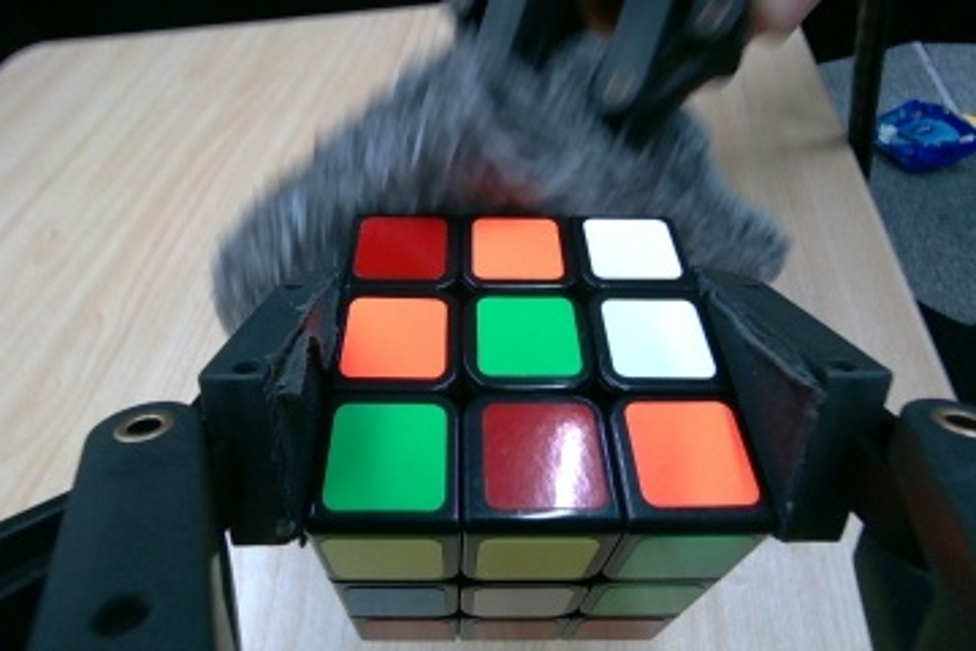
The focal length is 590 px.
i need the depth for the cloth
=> around 11.9 cm
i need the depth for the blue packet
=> around 118.9 cm
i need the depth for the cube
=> around 8.9 cm
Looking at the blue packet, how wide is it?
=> around 17.2 cm
